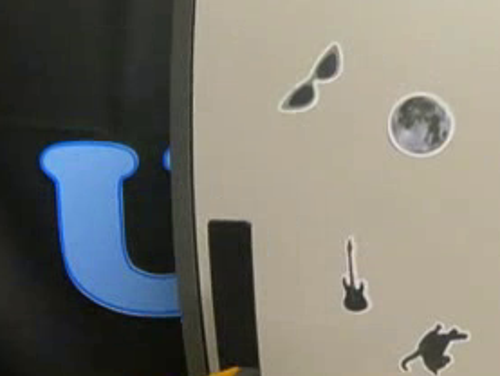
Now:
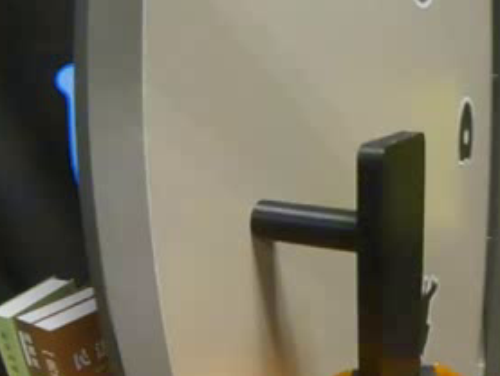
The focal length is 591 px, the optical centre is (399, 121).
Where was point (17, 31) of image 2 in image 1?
out of view
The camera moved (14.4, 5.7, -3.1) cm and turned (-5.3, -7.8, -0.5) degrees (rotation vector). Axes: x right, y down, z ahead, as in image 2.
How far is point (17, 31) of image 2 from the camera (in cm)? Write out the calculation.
In image 1: out of view, so can't triangulate
Estimated depth ≈ 86.7 cm
